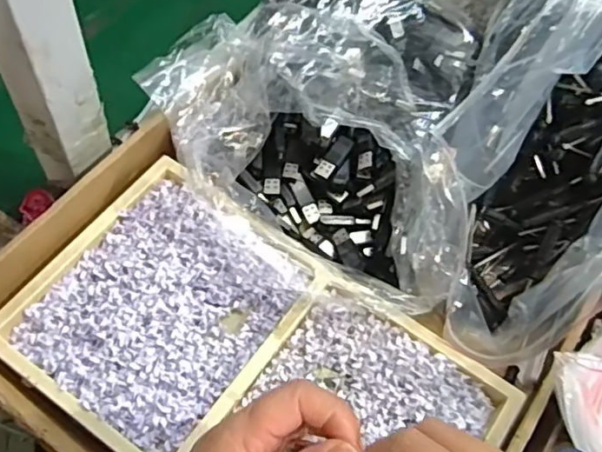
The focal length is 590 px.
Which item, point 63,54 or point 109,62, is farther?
point 109,62

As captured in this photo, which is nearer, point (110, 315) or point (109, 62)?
point (110, 315)

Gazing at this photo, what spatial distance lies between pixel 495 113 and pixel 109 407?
0.315m

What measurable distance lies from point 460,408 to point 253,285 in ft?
0.555

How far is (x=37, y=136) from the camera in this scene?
417 millimetres

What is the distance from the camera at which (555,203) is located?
1.524 feet

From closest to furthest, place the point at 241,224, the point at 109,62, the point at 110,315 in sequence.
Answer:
the point at 110,315 < the point at 241,224 < the point at 109,62

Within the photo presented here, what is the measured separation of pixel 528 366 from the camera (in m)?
0.436

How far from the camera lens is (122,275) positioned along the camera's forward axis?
1.353 feet

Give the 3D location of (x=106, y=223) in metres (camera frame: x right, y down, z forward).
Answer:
(-0.146, 0.000, 0.438)

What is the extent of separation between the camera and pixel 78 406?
0.368 metres

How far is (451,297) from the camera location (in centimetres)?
42.8

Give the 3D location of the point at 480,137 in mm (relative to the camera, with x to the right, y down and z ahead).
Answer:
(117, -56, 405)

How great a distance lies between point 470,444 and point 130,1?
0.565m

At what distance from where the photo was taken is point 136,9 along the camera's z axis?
637 millimetres

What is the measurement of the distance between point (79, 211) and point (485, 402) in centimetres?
32.2

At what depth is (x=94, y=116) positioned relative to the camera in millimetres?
415

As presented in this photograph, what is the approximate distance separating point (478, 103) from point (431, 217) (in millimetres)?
79

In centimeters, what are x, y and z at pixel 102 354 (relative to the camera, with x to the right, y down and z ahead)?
(-13.4, 8.7, 38.6)

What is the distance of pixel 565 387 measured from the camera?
0.358 meters

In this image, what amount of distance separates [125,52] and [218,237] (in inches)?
10.75

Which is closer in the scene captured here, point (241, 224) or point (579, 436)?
point (579, 436)

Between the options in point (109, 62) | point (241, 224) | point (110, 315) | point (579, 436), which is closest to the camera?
point (579, 436)
